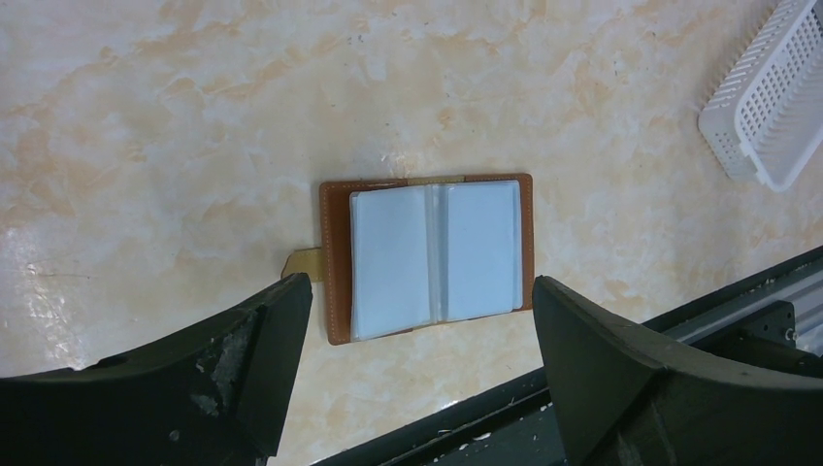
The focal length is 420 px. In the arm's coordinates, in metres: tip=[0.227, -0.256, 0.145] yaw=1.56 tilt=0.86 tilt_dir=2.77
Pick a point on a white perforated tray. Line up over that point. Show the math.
White perforated tray: at (761, 116)
Spot straight below the gripper: (348, 251)
Offset right in the picture ≈ 0.409 m
Offset up in the picture ≈ 0.115 m
Picture right, in the arm's axes = (cos(yaw), sin(yaw)) = (cos(1.56), sin(1.56)) = (0.011, 1.000)
Picture up, in the arm's axes = (-sin(yaw), cos(yaw)) = (-1.000, 0.011)
Move = offset right * picture right + offset up * picture up = 0.409 * (0.011, 1.000) + 0.115 * (-1.000, 0.011) = (-0.111, 0.410) m
Goal = tip + move = (0.227, -0.256) + (-0.111, 0.410) = (0.116, 0.154) m
Distance to move = sqrt((-0.111)^2 + 0.410^2) = 0.425 m
Already lined up (within 0.02 m)? 0.425 >= 0.02, so no
